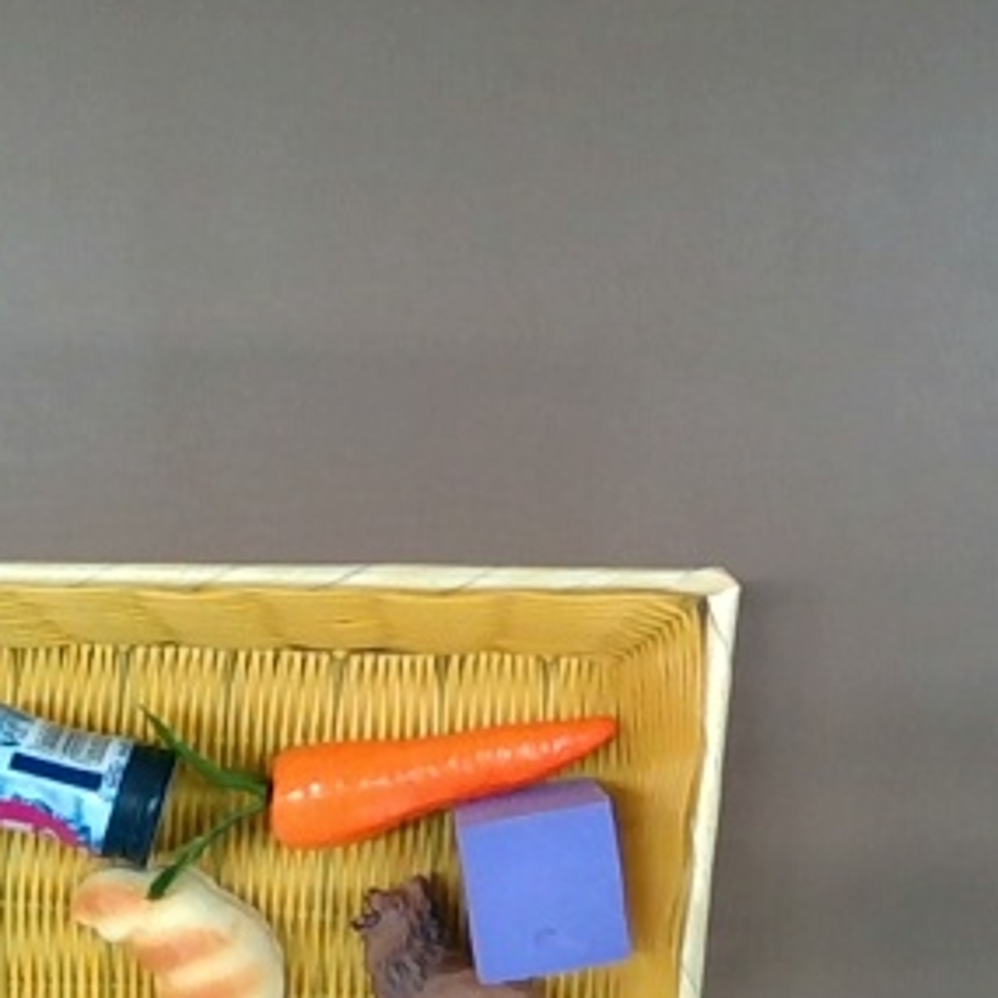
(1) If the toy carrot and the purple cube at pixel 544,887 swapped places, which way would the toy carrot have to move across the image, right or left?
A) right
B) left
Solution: A
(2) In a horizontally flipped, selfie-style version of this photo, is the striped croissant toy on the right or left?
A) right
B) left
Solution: A
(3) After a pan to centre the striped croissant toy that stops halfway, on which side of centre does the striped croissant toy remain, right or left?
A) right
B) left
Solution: B
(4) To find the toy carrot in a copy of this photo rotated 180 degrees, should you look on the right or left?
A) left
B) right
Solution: B
